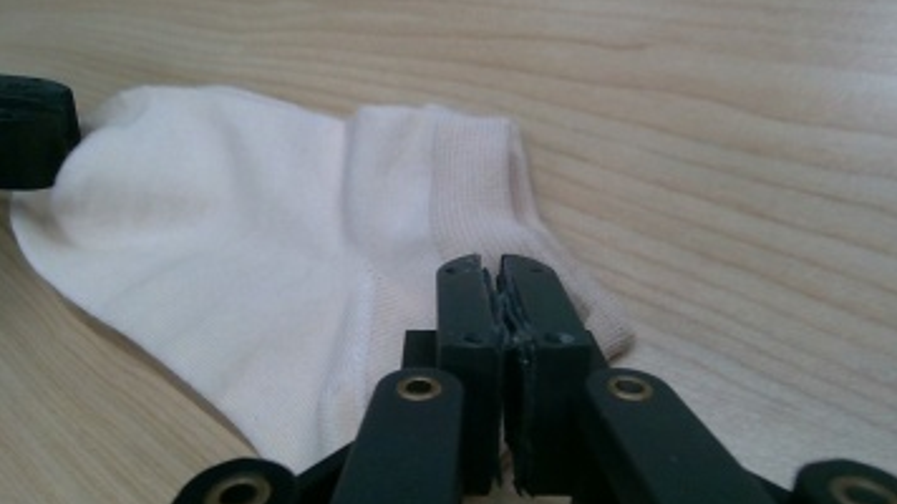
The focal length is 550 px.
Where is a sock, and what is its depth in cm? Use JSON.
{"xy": [245, 228], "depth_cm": 15.9}
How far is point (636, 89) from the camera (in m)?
0.146
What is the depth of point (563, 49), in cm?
16.2
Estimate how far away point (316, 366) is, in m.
0.113
